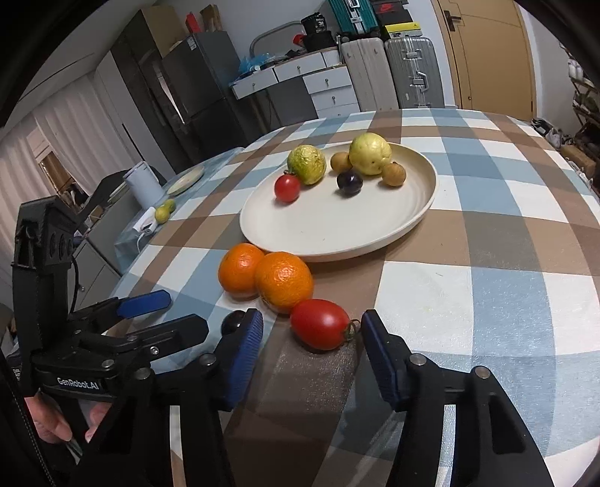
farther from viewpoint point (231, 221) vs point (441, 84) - Point (441, 84).
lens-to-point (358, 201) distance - 0.215 m.
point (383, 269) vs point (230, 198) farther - Point (230, 198).
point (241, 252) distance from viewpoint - 0.165 m.
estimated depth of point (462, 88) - 1.555 m.
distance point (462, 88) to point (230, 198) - 2.764 m.
